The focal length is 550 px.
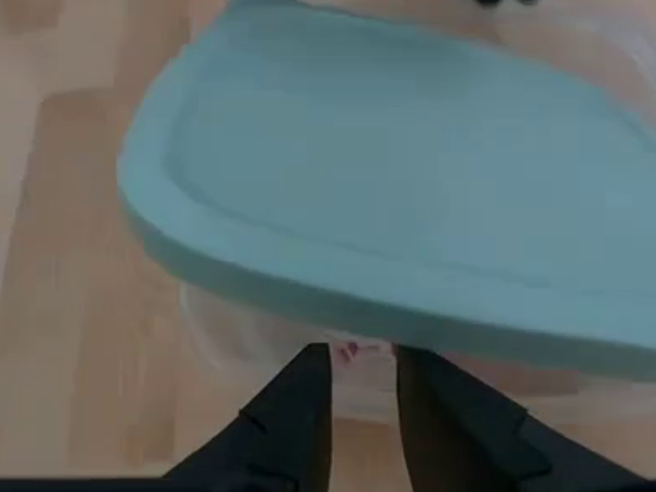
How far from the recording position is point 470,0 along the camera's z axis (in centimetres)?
32.3

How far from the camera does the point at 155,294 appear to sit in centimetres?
24.3

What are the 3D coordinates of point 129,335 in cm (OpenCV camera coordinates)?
(-8.6, 3.9, 23.4)

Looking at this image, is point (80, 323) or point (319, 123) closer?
point (319, 123)

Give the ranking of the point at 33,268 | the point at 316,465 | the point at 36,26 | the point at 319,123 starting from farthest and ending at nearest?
the point at 36,26 > the point at 33,268 > the point at 319,123 > the point at 316,465

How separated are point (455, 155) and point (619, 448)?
0.438 ft

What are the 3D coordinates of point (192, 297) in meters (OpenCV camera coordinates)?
(-0.060, 0.023, 0.240)

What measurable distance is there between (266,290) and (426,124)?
62 millimetres

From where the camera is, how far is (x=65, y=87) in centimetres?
32.3

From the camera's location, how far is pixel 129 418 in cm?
21.5

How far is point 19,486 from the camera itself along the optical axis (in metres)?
0.033

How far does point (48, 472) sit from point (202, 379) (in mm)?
69

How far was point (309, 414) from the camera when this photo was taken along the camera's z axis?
0.072 metres

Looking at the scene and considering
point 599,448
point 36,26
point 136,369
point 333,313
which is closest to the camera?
point 333,313

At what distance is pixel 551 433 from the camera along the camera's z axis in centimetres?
6.8

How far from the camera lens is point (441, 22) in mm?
316

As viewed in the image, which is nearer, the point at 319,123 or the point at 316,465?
the point at 316,465

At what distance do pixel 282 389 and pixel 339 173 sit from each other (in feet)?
0.182

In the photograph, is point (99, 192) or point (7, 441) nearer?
point (7, 441)

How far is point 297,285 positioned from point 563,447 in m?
0.051

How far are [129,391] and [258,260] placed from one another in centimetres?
15.0

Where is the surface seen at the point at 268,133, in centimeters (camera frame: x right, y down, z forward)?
(-1.4, -2.6, 12.7)

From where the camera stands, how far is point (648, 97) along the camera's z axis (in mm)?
273
